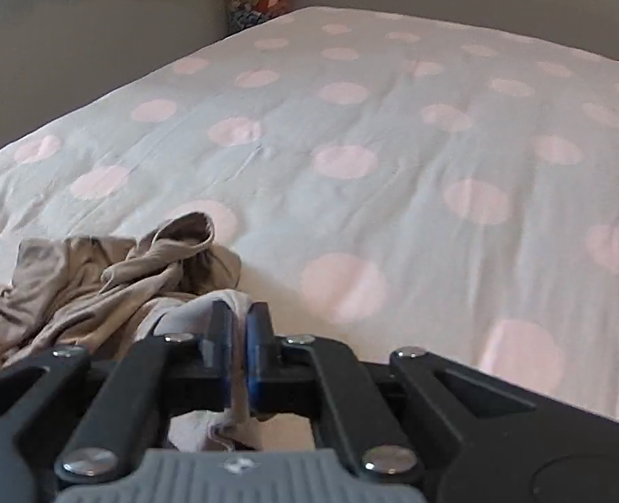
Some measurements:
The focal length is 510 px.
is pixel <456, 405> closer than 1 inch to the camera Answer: no
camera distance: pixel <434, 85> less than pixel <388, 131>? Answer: no
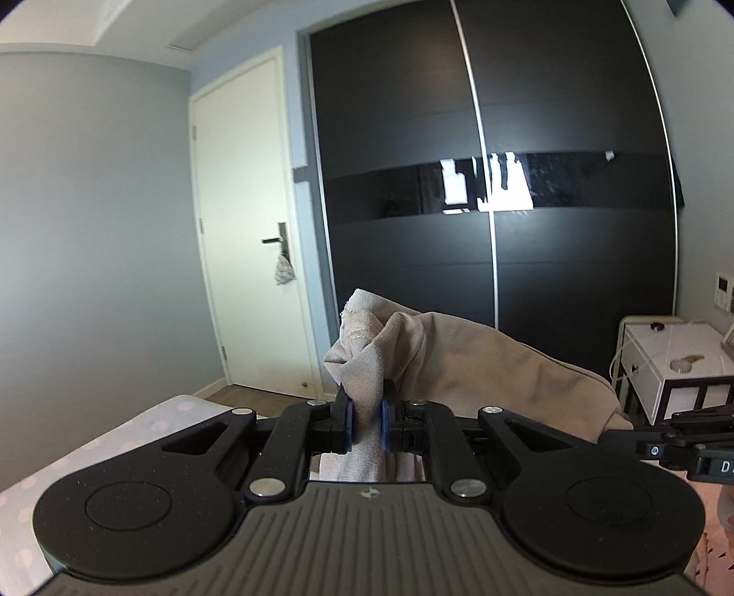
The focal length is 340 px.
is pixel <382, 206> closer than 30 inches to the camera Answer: no
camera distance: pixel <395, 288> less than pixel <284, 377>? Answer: yes
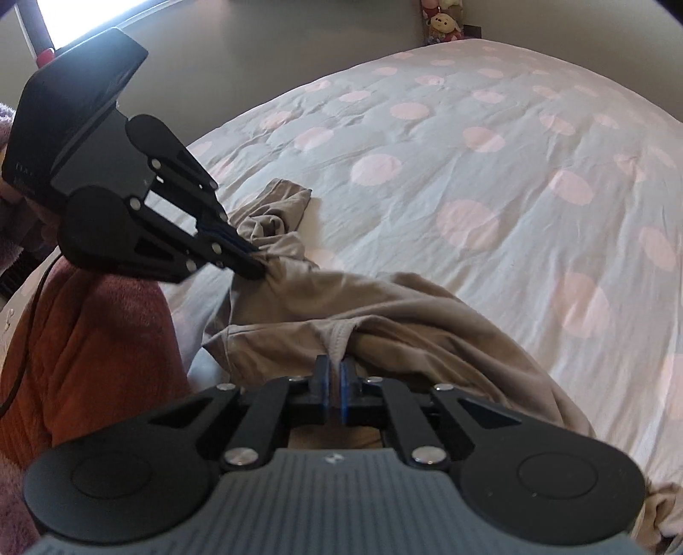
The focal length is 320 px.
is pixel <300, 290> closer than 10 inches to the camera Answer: yes
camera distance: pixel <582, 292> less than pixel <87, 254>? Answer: no
